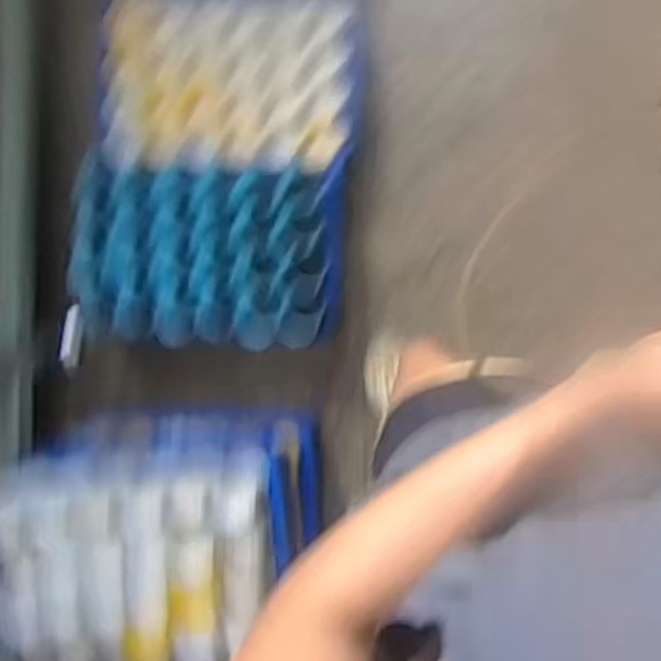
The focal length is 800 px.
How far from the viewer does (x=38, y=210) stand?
133.2 cm

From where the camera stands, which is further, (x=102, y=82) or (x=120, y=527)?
(x=102, y=82)

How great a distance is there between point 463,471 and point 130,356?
1.118 metres

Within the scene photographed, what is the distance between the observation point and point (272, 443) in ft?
3.982

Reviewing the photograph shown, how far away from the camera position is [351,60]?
122.8 centimetres

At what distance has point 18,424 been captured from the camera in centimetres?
132.5

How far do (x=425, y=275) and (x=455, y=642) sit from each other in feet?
3.526

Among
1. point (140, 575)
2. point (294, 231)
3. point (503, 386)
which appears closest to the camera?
point (503, 386)

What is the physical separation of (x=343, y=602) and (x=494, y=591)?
13.0 cm

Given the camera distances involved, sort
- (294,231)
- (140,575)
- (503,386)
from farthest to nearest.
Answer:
1. (294,231)
2. (140,575)
3. (503,386)

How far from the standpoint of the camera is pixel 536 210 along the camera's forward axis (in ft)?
4.066

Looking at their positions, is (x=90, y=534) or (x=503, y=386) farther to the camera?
(x=90, y=534)

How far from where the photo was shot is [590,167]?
3.961ft

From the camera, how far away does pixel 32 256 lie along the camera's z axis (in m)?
1.327

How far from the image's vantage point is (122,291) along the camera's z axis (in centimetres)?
126.8

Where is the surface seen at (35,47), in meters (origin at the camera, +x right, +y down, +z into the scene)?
(-0.443, -0.434, 1.293)

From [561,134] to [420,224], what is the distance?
26.9 cm

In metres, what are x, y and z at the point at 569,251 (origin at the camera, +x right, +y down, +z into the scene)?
(0.377, -0.125, 1.220)

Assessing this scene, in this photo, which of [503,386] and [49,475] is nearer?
[503,386]

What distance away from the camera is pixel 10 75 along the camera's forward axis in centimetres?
127.2

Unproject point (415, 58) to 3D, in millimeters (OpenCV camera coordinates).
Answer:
(140, -443, 1288)

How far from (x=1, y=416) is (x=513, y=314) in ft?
2.640

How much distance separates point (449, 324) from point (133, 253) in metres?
0.499
